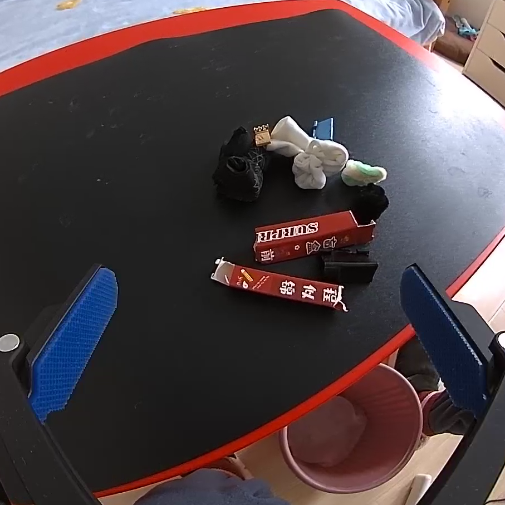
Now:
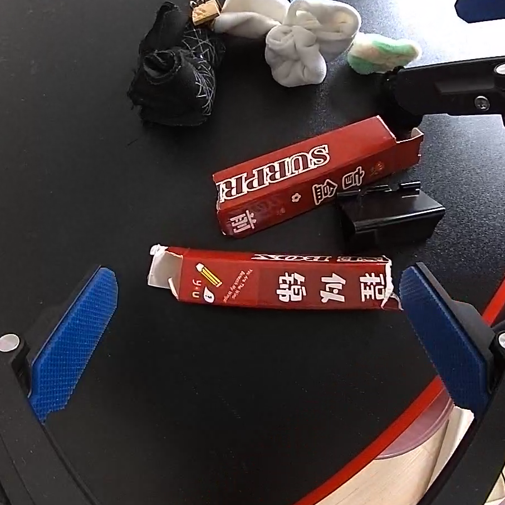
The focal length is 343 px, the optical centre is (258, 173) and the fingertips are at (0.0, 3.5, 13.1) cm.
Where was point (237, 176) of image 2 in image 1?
[268, 231]
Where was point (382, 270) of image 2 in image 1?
[336, 288]
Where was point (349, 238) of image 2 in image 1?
[322, 272]
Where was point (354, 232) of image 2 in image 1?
[324, 267]
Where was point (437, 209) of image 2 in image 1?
[375, 263]
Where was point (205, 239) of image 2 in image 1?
[246, 261]
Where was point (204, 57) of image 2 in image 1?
[258, 164]
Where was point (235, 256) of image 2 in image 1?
[261, 270]
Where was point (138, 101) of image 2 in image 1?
[217, 181]
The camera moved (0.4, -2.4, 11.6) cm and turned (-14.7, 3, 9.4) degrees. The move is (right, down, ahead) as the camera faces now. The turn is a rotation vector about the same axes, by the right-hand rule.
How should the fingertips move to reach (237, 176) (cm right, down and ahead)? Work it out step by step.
Match in image 1: (268, 231)
Lens distortion: small
With the camera's turn undone = (268, 231) rotated by (14.7, -3, -9.4) degrees = (252, 142)
Shift in y = 142 − 176 = -34 px
Pixels from centre = 142 − 173 = -31 px
Depth = (focal length × move down − pixels from centre × move ahead) ÷ shift = (343 × (-2.4) − (-31) × 11.6) ÷ (-34) = (-823.2 − (-359.6)) ÷ (-34) = -463.6 ÷ (-34) = 13.6 cm
Right of the camera = (x − centre x) × depth ÷ focal length = (237 − 258) × 13.6 ÷ 343 = -0.8 cm
Down from the camera = (y − centre y) × depth ÷ focal length = (176 − 173) × 13.6 ÷ 343 = 0.1 cm
Offset = (right, down, depth) − fingertips = (-0.8, 0.1, 13.6) − (0.0, 3.5, 13.1) = (-0.8, -3.4, 0.5) cm
If I closed now, would that point be between the fingertips? no
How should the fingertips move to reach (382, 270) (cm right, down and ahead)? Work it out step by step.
Match in image 1: (336, 288)
Lens distortion: significant, but it mostly cancels in the depth
With the camera's turn undone = (336, 288) rotated by (14.7, -3, -9.4) degrees = (324, 184)
Shift in y = 184 − 270 = -86 px
Pixels from centre = 184 − 173 = 11 px
Depth = (focal length × move down − pixels from centre × move ahead) ÷ shift = (343 × (-2.4) − 11 × 11.6) ÷ (-86) = (-823.2 − 127.6) ÷ (-86) = -950.8 ÷ (-86) = 11.1 cm
Right of the camera ≈ 4.4 cm
Down from the camera ≈ 3.4 cm
Offset = (right, down, depth) − fingertips = (4.4, 3.4, 11.1) − (0.0, 3.5, 13.1) = (4.4, -0.1, -2.0) cm
If I closed now, would that point be between the fingertips? maybe
